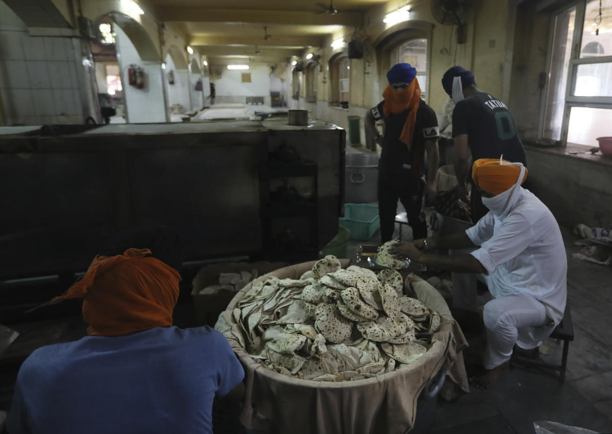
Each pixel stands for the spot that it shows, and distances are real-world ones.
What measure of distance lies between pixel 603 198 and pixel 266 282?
430 cm

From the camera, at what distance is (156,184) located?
321cm

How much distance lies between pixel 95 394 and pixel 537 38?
259 inches

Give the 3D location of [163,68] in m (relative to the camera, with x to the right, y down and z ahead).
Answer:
(-3.65, -3.79, 10.18)

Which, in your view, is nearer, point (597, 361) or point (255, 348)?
point (255, 348)

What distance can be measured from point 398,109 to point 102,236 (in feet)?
9.31

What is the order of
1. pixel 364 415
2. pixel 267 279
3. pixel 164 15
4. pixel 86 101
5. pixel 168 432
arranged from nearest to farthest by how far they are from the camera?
1. pixel 168 432
2. pixel 364 415
3. pixel 267 279
4. pixel 86 101
5. pixel 164 15

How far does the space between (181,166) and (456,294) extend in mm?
2356

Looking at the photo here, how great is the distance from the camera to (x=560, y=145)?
18.4ft

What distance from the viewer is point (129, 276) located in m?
1.26

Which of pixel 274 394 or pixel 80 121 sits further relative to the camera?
pixel 80 121

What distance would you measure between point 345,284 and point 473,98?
2.30 metres

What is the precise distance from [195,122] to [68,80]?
305 centimetres

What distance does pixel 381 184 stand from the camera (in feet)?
12.9

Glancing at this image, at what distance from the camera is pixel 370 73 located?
11.1 m

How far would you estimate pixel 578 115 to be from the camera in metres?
5.52

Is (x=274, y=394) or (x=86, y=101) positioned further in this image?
(x=86, y=101)

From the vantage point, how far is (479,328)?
280 cm

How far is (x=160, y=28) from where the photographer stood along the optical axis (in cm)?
1002

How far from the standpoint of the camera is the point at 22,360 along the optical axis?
265 cm

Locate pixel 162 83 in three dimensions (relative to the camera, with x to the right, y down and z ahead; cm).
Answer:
(-362, -337, 1002)

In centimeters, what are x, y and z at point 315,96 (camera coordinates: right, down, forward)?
(45, -555, 1838)

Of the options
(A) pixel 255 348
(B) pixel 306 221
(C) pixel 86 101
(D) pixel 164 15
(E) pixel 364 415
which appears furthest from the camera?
(D) pixel 164 15
